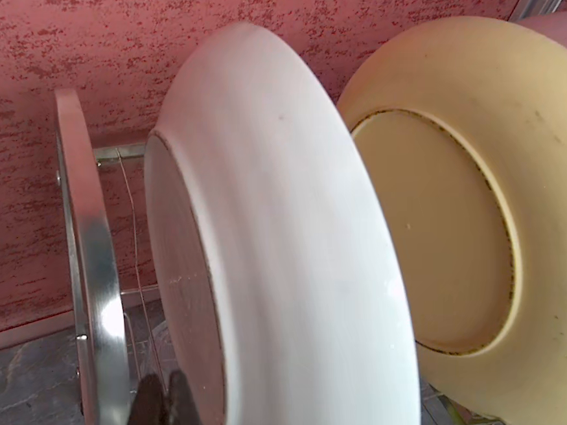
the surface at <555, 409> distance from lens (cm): 21.0
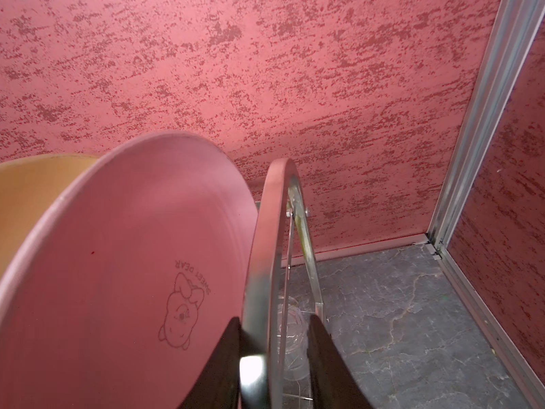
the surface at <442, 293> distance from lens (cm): 45.4
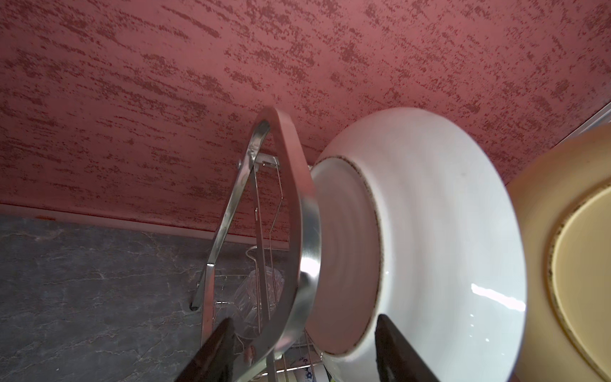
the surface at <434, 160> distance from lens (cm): 11.9
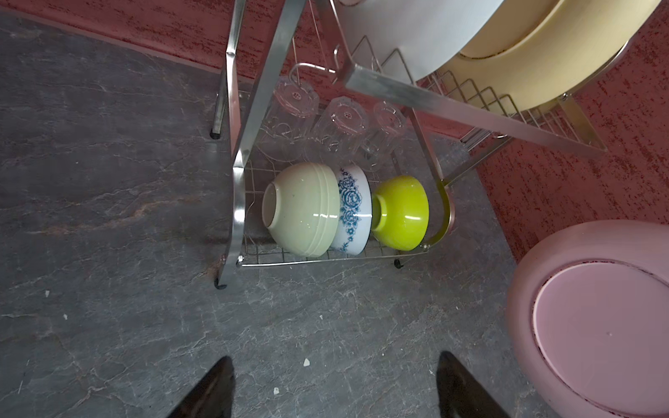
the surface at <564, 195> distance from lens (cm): 69.3
